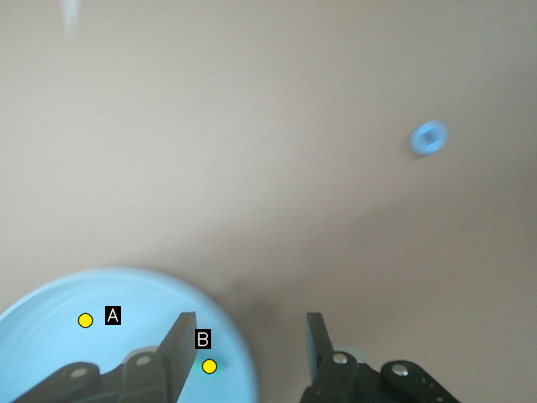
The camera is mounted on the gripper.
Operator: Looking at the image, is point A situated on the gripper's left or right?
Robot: left
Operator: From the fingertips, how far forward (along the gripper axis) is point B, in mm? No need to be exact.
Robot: 62
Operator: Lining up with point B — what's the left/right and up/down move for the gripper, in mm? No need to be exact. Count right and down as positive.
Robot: -34, 59
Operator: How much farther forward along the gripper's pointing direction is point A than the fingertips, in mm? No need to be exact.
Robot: 67
